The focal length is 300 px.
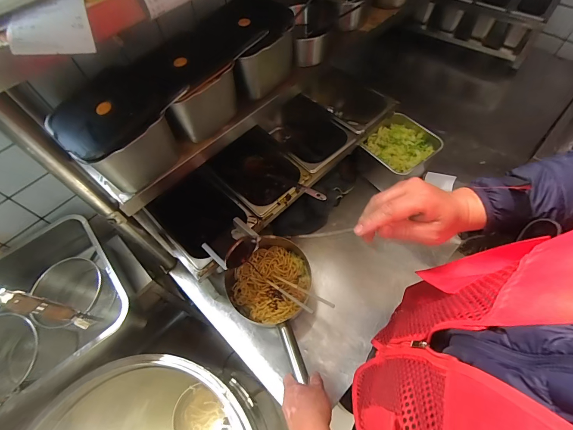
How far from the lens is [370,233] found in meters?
0.38

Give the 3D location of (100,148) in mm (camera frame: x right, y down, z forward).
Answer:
(-283, -102, 456)

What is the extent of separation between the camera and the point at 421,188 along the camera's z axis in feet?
1.22

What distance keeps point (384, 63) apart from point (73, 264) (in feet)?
4.54

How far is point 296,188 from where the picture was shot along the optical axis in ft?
2.40

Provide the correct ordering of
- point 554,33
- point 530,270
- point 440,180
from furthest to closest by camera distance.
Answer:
point 554,33 > point 440,180 > point 530,270

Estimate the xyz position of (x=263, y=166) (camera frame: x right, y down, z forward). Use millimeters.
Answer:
(-65, -134, 829)

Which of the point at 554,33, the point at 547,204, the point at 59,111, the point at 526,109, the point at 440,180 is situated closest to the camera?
the point at 547,204

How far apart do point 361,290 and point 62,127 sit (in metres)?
0.70

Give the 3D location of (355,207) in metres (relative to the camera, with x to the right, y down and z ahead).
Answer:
(0.197, -0.020, 0.862)

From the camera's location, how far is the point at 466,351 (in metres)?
0.24

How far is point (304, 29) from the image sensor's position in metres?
0.76

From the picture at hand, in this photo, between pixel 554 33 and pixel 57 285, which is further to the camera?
pixel 554 33

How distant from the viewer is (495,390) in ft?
0.63

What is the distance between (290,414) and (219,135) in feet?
1.76

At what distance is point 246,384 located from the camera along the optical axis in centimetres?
103.5

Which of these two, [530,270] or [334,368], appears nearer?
[530,270]

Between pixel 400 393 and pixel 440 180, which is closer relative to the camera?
pixel 400 393

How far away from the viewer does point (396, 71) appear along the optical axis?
135.8cm

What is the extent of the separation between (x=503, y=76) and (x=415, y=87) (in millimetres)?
317

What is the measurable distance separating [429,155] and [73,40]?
0.80 metres

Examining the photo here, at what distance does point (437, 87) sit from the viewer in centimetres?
132.2

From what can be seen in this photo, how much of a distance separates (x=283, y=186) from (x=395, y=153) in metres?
0.34
